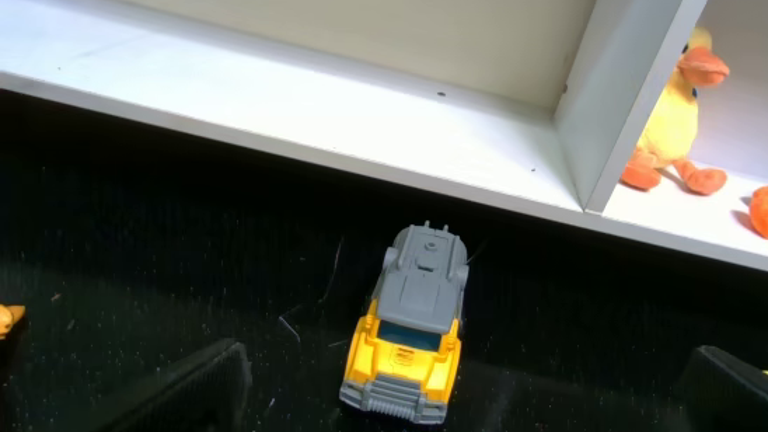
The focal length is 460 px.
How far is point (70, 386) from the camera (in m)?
0.224
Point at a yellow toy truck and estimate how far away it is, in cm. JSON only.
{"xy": [407, 344], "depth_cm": 22.6}
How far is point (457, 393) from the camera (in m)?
0.271
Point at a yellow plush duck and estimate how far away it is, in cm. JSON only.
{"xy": [702, 70], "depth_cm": 32.7}
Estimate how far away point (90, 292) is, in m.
0.271
